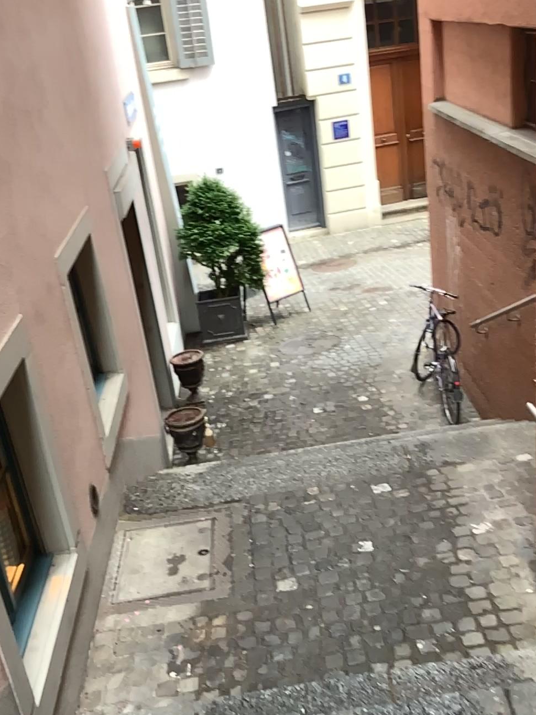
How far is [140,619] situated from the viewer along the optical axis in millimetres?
4002

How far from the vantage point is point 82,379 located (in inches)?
186

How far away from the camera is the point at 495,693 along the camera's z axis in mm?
2833

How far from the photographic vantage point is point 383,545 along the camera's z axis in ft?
14.3

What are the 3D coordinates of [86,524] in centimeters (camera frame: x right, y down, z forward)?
(-90, 82, 437)

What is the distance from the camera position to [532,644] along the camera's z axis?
3.31m

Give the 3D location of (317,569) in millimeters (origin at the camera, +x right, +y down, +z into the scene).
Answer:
(240, 1030, 4236)

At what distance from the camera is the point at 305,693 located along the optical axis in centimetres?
318

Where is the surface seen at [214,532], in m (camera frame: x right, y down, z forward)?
(-0.29, 0.95, 4.76)

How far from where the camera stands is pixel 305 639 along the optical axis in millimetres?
3669

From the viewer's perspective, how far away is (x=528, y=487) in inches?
179

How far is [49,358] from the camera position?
406 cm
